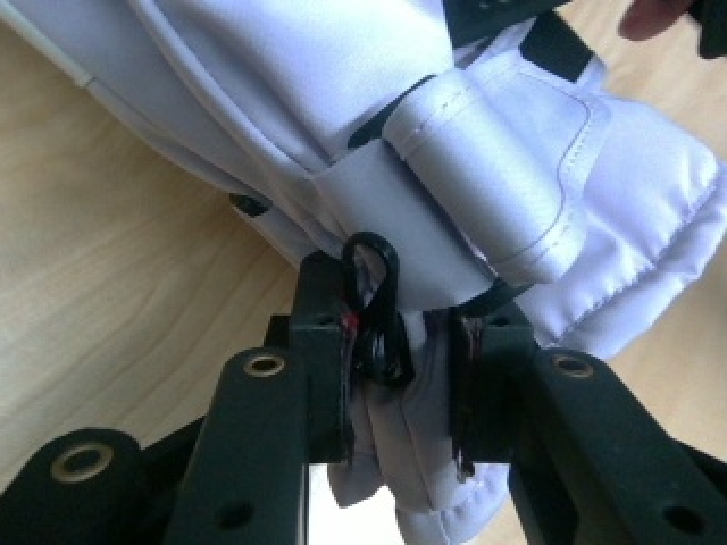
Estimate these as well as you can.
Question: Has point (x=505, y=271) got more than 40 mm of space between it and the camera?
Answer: Yes.

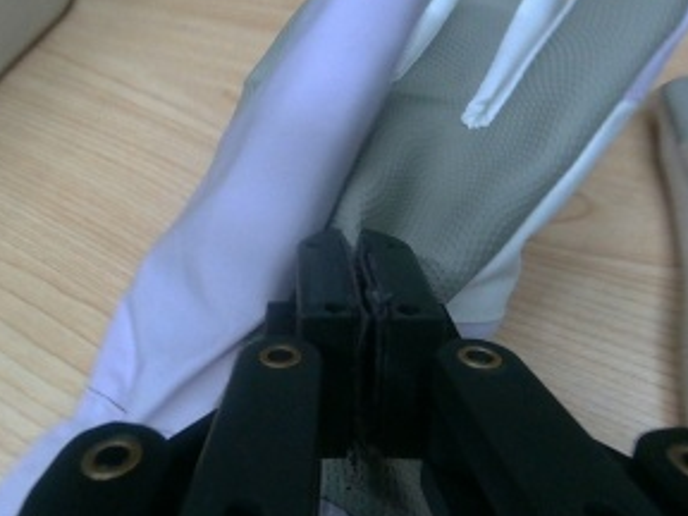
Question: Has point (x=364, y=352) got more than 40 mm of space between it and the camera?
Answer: Yes.

